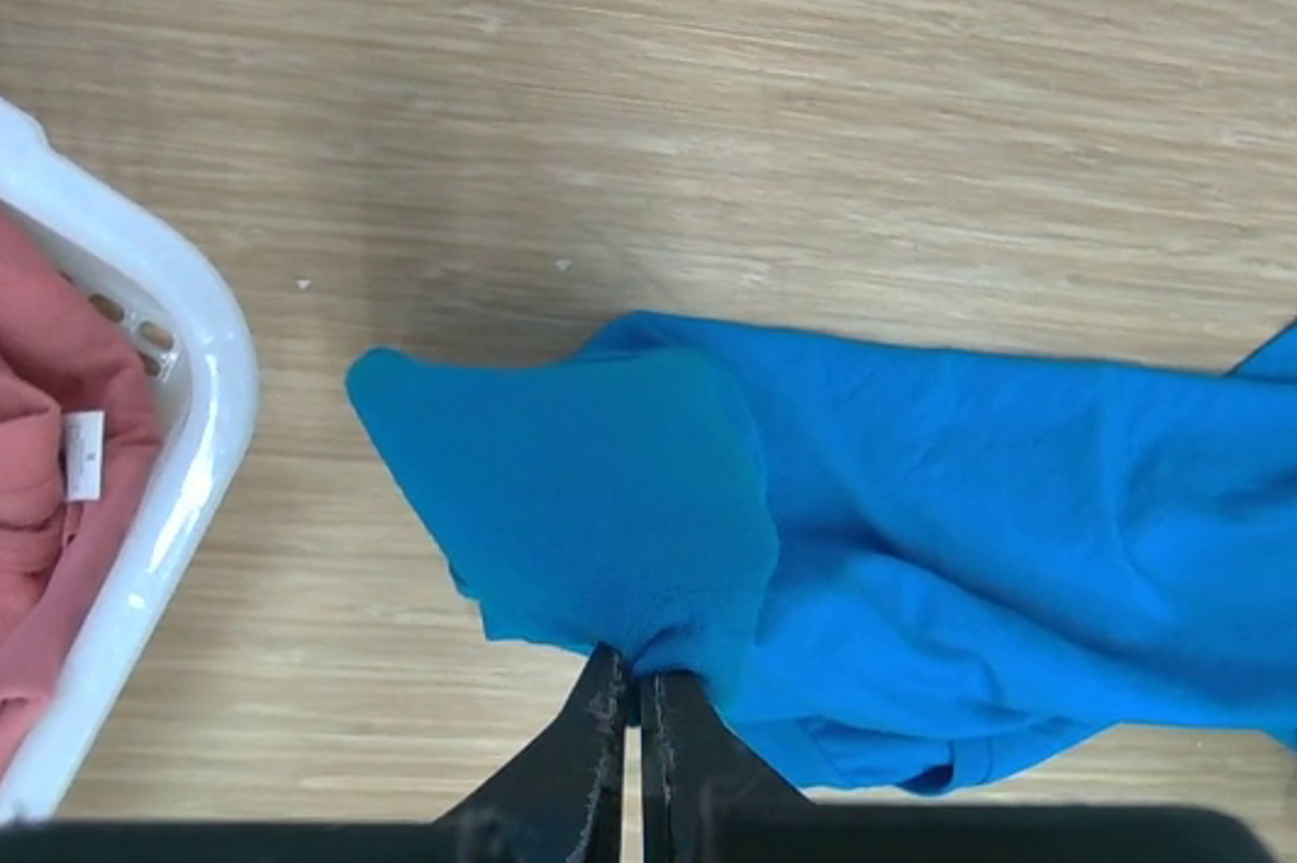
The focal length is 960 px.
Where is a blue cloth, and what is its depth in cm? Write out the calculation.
Pixel: (1037, 554)
Opposite edges: (900, 350), (956, 785)
Size in pixels = sqrt((956 - 900)**2 + (785 - 350)**2) = 439 px
True size ~ 16.0 cm
Distance from the camera = focal length * true size / size in pixels = 960 * 16.0 / 439 = 35.0 cm
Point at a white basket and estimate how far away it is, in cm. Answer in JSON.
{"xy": [181, 318], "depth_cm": 20.1}
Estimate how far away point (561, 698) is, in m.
0.354
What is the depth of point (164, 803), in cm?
35.0
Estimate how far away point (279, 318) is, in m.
0.303
